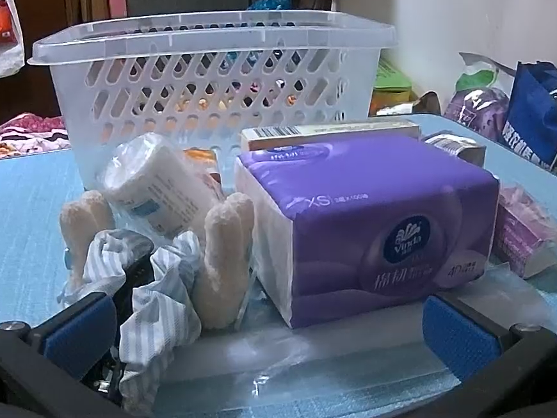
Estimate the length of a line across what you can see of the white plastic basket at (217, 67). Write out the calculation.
Actual size ≈ 24.5 cm
Edge pixels: (60, 107), (371, 90)
Size in the image = √((371 − 60)² + (107 − 90)²) = 311 px
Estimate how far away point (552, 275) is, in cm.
27.1
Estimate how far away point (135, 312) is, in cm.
18.4
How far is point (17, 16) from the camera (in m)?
2.112
